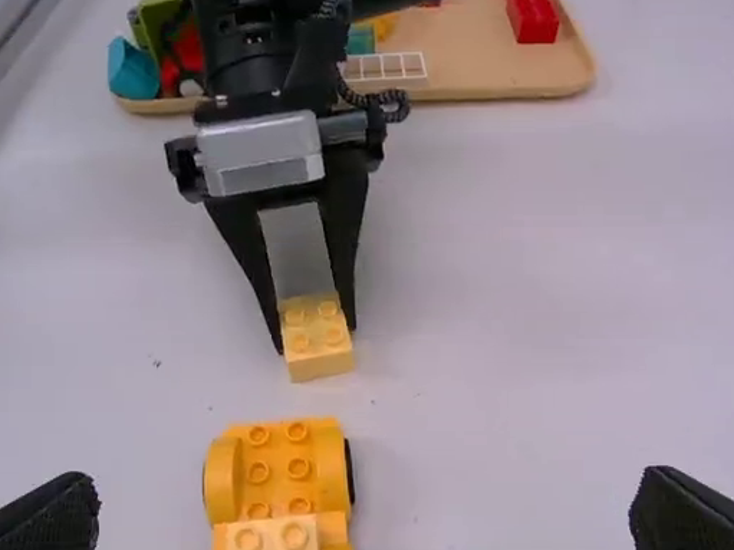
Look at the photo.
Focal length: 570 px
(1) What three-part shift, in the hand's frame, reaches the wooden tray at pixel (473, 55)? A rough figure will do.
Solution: right 0.09 m, then up 0.05 m, then forward 0.44 m
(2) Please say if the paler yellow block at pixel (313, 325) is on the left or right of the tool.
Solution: left
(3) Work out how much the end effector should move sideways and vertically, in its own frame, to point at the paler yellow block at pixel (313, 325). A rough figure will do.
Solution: left 0.03 m, then down 0.06 m
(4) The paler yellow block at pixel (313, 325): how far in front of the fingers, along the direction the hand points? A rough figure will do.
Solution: 0.17 m
